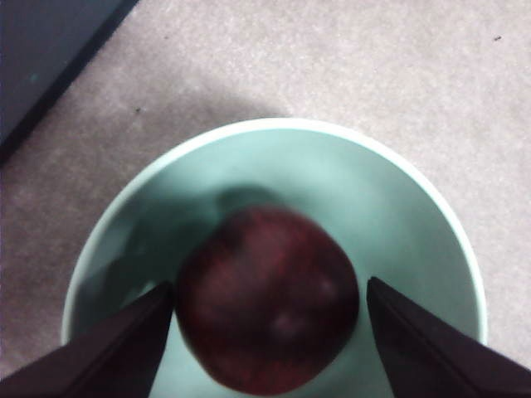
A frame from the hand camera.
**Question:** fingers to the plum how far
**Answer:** 0.025 m

